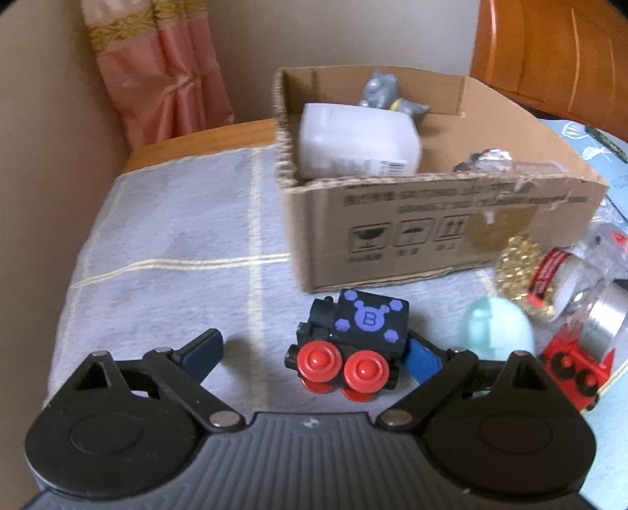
Question: Which is further off, the cardboard box at <432, 243> or the white bottle at <357, 141>?
Answer: The white bottle.

Question: Find the distance between the grey figurine at <387, 92> and the camera.
Answer: 250 mm.

Question: The black toy train at <351, 345> — how wide is it in reality?
Answer: 48 mm.

